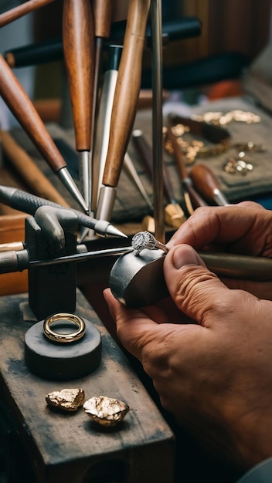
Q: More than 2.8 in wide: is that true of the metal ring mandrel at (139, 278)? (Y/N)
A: N
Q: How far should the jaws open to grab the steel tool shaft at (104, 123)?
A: 0.4 in
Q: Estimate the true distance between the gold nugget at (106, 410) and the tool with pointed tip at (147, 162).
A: 15.7 in
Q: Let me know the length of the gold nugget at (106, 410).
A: 1.1 in
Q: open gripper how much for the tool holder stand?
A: 1.4 in
